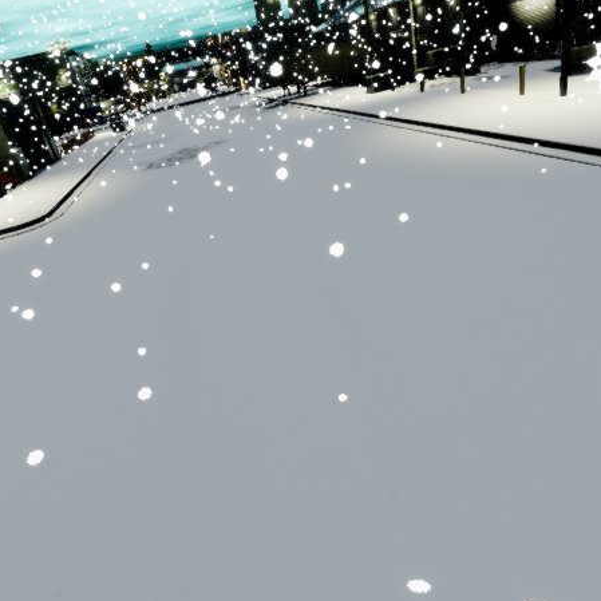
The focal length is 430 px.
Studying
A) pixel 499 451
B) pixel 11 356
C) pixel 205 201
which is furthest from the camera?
pixel 205 201

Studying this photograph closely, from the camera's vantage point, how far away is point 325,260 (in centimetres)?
845

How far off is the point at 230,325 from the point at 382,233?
394 cm

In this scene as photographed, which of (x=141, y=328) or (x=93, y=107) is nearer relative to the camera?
(x=141, y=328)

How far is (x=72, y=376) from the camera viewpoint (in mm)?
6647

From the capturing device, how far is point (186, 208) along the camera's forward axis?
13.7 metres

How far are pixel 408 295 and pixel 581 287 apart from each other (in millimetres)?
2313

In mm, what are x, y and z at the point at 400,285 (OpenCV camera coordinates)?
(1625, -283, 7135)

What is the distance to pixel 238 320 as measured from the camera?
281 inches

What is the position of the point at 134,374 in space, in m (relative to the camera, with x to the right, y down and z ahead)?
(-2.49, 1.07, 6.41)

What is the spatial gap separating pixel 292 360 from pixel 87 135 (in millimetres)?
47773

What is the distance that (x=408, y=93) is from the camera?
2517 centimetres

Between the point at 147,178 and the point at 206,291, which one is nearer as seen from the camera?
the point at 206,291

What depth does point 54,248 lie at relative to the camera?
1270cm

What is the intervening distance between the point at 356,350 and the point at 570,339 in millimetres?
2542

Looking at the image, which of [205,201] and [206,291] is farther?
[205,201]

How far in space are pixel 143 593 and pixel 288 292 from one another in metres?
4.76

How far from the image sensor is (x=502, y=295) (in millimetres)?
6419

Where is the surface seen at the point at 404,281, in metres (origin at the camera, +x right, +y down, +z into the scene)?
(1.71, -0.35, 7.21)

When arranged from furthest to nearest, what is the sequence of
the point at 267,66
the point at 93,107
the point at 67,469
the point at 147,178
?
1. the point at 93,107
2. the point at 267,66
3. the point at 147,178
4. the point at 67,469

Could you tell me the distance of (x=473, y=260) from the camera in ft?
24.3

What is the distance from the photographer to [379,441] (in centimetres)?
464

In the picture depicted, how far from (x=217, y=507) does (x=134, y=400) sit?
88.1 inches
